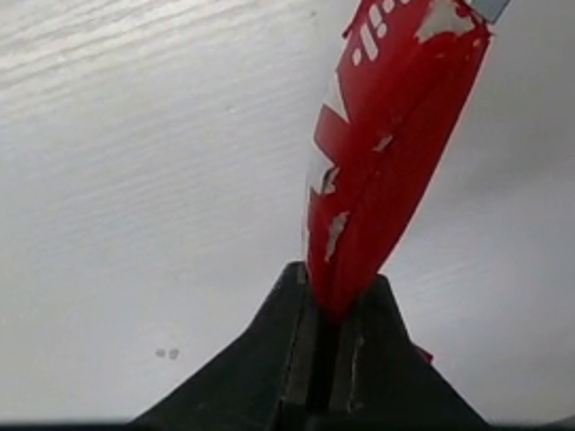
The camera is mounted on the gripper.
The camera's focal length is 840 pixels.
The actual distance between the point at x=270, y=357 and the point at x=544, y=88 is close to 225 millimetres.
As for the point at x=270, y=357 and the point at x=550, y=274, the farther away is the point at x=550, y=274.
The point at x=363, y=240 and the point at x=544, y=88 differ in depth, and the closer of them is the point at x=363, y=240.
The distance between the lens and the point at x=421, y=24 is 107 millimetres.
